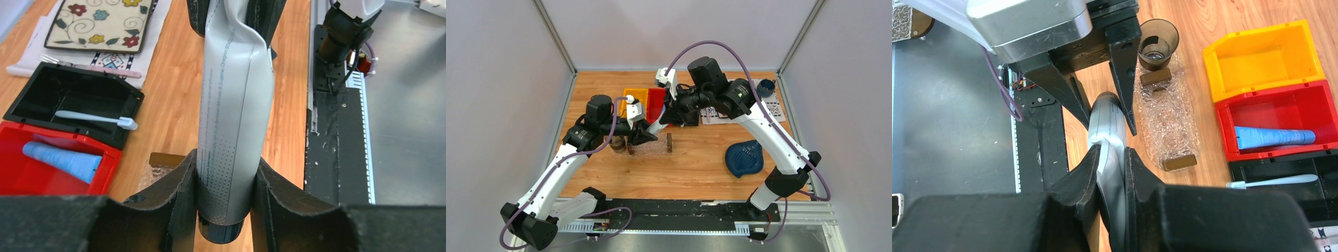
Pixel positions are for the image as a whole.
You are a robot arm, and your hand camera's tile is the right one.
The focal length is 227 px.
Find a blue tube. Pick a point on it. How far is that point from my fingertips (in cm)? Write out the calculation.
Where the fingertips would meet: at (1103, 152), depth ≈ 14.9 cm
Blue tube: at (1273, 137), depth ≈ 42.5 cm
Forward = object depth - fingertip depth = 42.5 - 14.9 = 27.6 cm
Right of the fingertips ≈ 31.1 cm
Down from the fingertips ≈ 0.7 cm
Straight-line distance = √(forward² + right² + down²) = √(27.6² + 31.1² + 0.7²) = 41.6 cm
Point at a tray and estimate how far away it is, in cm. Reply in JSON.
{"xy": [1166, 110], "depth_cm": 50.1}
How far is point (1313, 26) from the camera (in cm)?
49.0
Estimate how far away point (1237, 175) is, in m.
0.425
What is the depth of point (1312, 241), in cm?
3.0
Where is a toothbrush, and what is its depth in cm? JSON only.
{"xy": [1271, 181], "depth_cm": 41.7}
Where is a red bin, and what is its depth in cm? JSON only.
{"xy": [1292, 112], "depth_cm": 46.6}
